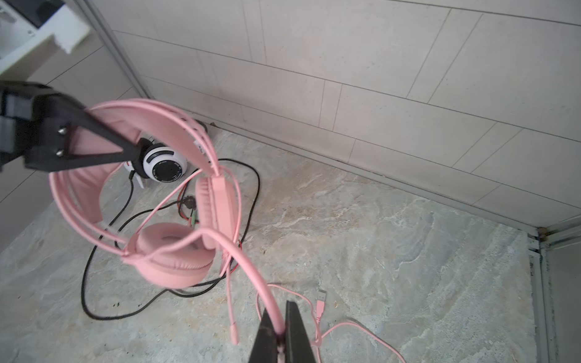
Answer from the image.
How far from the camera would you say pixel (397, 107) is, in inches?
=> 17.1
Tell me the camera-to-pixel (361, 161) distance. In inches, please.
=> 22.9
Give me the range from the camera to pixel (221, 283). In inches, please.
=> 16.8
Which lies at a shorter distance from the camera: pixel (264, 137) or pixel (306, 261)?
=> pixel (306, 261)
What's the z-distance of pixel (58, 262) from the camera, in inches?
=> 17.8
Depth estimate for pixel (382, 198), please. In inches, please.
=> 20.7
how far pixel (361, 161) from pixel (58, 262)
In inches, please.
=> 30.7
